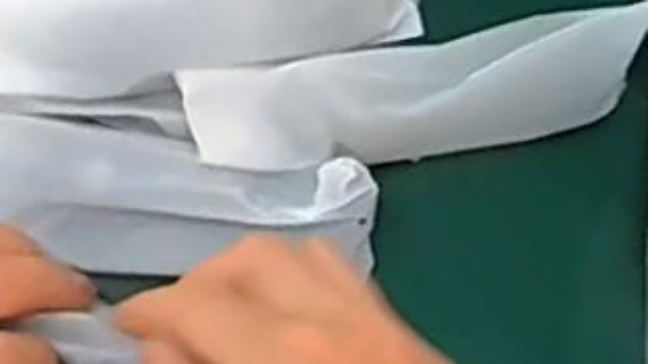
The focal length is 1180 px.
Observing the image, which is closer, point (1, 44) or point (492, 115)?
point (1, 44)

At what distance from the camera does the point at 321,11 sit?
14.73 inches

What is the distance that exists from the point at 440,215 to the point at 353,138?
81mm

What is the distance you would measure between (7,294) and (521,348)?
18.4 cm

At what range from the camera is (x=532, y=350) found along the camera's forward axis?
0.42 metres

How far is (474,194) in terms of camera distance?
440mm

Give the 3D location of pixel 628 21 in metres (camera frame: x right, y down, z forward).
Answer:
(0.098, -0.052, 0.386)

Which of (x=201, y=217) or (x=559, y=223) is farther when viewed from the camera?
(x=559, y=223)

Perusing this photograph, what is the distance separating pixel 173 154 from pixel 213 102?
2.4 cm

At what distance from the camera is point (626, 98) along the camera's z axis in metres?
0.41

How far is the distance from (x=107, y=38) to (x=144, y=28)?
12 mm

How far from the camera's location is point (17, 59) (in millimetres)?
360

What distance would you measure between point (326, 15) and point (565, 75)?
82mm

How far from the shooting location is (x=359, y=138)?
379 millimetres

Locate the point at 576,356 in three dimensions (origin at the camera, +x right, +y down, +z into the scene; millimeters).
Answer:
(85, 59, 406)

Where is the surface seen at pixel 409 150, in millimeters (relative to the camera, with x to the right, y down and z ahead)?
(28, -10, 395)

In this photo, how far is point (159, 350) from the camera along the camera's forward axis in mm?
323

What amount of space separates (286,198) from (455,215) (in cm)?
9.5

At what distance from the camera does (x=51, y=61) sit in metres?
0.36

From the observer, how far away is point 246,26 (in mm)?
370

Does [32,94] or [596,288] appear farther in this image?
[596,288]
